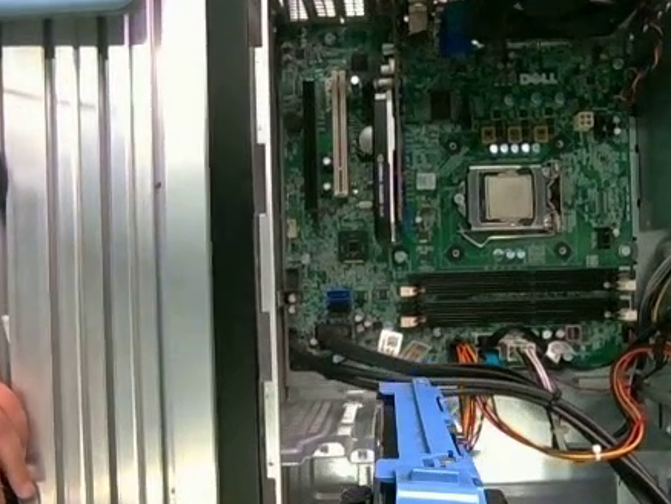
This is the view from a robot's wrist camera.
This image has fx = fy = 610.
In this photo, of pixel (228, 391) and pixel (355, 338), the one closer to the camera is pixel (228, 391).
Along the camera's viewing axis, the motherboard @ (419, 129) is 42.4 cm out.
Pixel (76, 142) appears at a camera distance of 46.7 cm.
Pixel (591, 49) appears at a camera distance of 41.4 cm.
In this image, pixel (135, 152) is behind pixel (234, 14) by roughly 18.3 cm.
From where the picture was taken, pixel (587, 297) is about 40.5 cm away.
